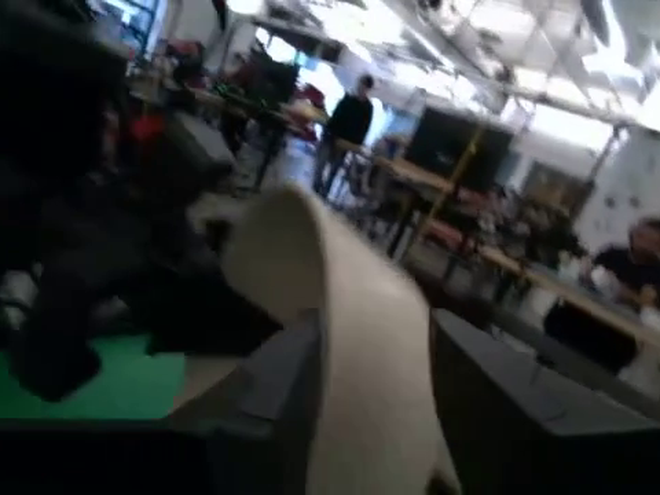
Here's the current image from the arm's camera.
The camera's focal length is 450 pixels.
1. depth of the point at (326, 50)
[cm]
495.1 centimeters
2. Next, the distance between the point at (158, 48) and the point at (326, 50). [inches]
69.1 inches
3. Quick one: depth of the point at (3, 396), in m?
0.398 meters
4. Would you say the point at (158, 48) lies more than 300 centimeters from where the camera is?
yes
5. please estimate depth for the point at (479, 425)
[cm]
7.6 centimeters
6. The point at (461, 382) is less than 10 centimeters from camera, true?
yes
